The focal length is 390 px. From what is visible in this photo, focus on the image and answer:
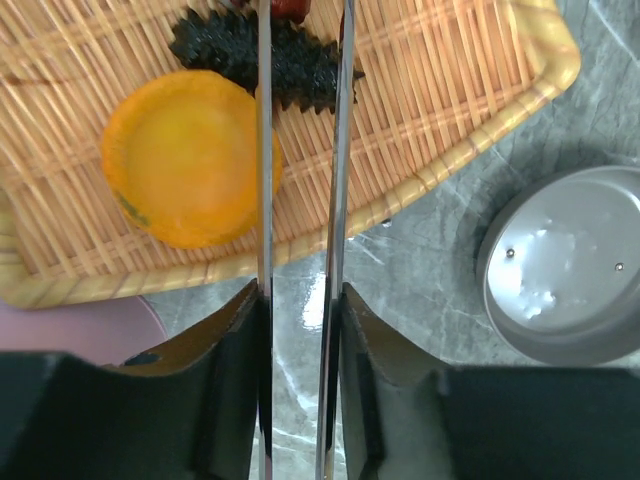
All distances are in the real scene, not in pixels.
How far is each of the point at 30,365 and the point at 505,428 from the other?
1.58 inches

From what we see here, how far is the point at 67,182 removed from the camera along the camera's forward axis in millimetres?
149

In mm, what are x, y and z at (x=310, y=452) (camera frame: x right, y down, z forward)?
(-5, 138, 256)

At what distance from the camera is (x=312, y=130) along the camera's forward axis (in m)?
0.171

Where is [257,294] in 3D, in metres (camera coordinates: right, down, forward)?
(-0.020, 0.017, 0.127)

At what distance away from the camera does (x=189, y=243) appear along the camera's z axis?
0.147 meters

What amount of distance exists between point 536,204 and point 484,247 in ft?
0.122

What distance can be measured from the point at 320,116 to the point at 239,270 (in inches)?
2.97

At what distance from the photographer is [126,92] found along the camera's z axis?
152mm

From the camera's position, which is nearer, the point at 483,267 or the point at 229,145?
the point at 229,145

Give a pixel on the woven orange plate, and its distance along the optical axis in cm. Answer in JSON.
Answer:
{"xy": [450, 90], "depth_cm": 16.1}

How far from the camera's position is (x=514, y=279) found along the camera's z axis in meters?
0.225

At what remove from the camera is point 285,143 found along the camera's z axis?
172mm

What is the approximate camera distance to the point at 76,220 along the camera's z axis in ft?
0.498

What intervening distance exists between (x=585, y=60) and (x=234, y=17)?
0.555 ft

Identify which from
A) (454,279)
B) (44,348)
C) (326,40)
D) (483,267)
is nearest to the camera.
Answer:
(44,348)

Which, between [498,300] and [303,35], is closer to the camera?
[303,35]

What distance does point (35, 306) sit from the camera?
0.144 metres

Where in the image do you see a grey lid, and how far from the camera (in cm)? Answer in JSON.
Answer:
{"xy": [570, 265], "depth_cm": 22.3}
